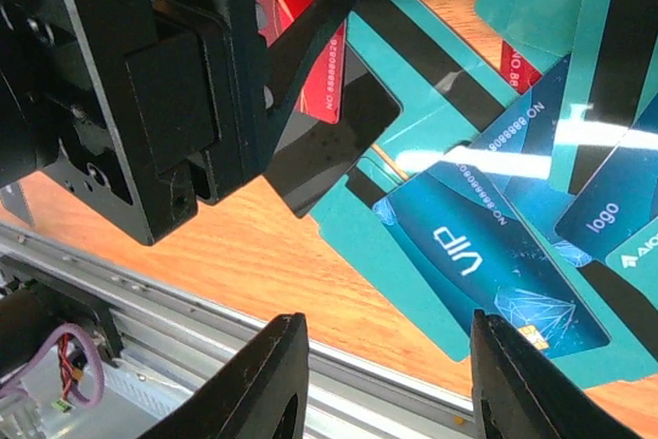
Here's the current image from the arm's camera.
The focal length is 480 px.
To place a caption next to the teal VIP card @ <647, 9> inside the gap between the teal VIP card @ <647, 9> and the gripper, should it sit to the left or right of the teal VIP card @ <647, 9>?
left
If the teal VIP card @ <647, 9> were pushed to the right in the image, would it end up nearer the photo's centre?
no
